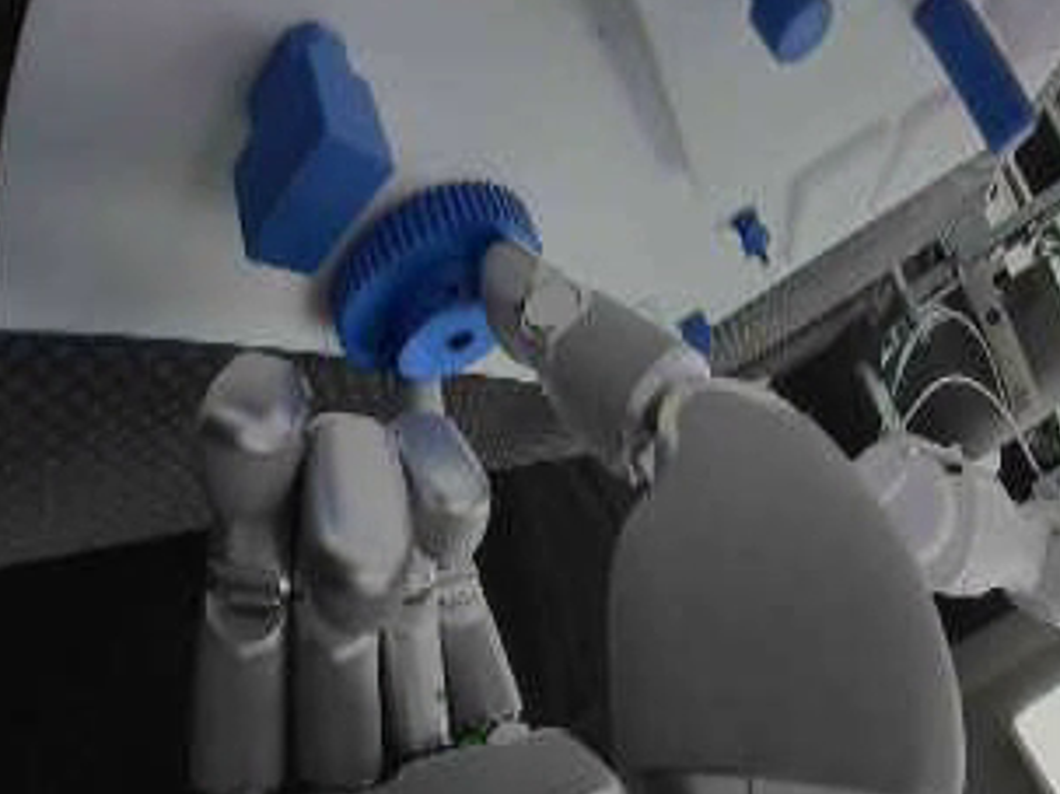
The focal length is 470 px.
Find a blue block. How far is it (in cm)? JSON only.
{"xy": [316, 152], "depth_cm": 4.9}
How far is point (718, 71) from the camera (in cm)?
8.5
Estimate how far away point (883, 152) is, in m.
0.171
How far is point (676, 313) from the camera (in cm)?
27.9
